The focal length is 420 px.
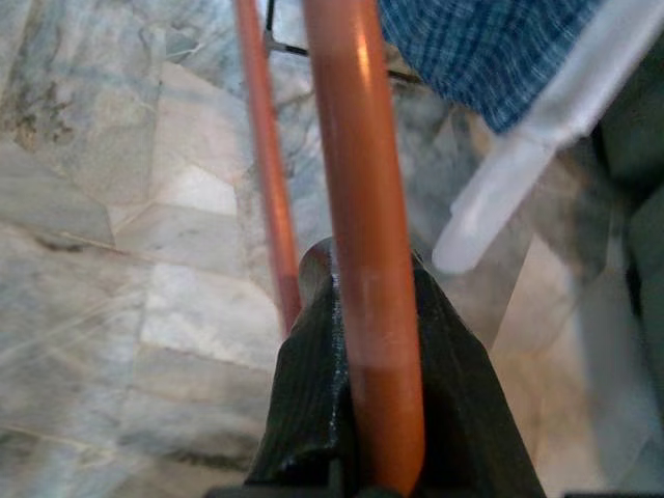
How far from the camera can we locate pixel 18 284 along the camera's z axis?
707mm

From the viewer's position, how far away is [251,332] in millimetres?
736

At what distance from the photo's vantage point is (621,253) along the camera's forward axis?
97.2 centimetres

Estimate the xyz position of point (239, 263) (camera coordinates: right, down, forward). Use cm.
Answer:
(-17.6, 3.3, 79.0)

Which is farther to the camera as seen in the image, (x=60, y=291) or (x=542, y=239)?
(x=542, y=239)

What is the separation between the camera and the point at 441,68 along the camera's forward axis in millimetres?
570

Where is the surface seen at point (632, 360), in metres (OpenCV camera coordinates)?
(0.620, 0.238, 0.867)

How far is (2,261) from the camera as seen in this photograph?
0.719 metres

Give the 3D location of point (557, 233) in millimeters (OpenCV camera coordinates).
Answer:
(516, -27, 961)

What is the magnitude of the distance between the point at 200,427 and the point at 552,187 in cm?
93.4

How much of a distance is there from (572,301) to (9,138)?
1.191m

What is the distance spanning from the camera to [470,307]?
844mm

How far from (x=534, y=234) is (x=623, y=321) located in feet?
0.833

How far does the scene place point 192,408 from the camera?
66.8cm

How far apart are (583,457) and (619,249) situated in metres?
0.474

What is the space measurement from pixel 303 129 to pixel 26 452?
0.763m

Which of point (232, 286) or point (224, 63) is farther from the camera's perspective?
point (224, 63)

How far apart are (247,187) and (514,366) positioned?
2.097 ft

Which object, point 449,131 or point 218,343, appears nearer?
point 218,343

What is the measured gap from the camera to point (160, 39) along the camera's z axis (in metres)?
0.999

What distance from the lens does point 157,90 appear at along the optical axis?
0.929m
